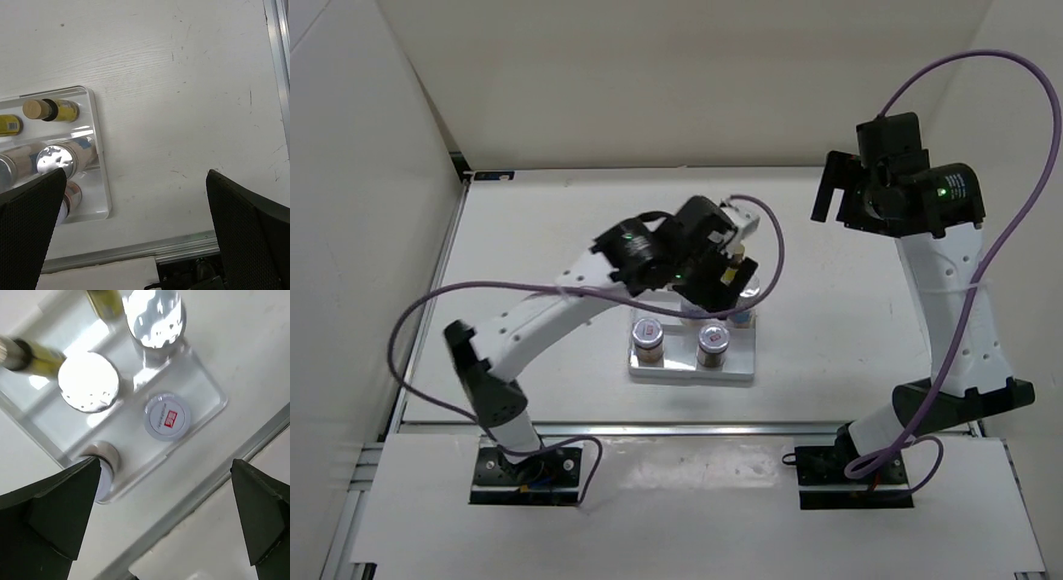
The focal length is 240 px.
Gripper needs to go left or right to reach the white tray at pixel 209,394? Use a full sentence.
For alignment with the white tray at pixel 209,394, the direction of travel is right.
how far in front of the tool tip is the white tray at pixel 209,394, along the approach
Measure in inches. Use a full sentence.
Only counting the approach direction, the white tray at pixel 209,394 is forward of the fingertip plane by 8.8 inches.
